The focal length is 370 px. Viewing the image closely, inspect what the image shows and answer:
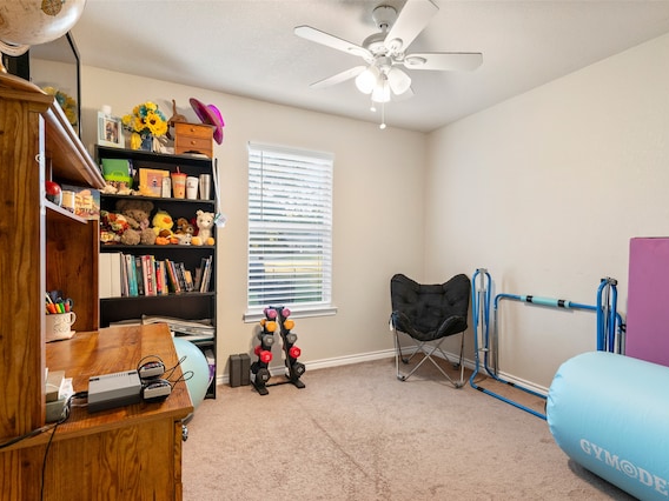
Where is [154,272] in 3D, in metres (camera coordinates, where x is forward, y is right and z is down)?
(2.76, -1.31, 0.16)

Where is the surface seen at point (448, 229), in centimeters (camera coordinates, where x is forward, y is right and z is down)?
(387, 119, -21)

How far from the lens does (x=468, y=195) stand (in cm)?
362

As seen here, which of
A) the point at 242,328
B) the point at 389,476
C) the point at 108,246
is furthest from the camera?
the point at 242,328

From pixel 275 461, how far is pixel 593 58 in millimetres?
3275

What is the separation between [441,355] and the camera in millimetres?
3966

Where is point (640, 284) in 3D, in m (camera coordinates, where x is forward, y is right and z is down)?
(2.17, 1.82, 0.20)

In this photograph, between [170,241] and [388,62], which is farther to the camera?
[170,241]

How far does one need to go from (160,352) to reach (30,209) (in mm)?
845

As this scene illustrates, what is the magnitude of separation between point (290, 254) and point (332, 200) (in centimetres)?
68

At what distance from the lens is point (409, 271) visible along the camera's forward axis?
4110 mm

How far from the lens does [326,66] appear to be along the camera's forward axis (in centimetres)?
269

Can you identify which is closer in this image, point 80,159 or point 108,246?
point 80,159

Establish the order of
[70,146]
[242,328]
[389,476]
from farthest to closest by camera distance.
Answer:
[242,328], [389,476], [70,146]

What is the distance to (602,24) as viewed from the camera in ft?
6.92

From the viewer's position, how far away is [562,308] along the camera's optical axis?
9.17ft

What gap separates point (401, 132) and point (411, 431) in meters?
2.95

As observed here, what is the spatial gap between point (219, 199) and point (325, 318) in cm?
149

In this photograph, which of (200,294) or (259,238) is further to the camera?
(259,238)

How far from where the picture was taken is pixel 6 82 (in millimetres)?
752

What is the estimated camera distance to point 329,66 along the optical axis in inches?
106

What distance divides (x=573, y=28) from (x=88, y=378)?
2.91 m

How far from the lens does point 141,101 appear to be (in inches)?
116
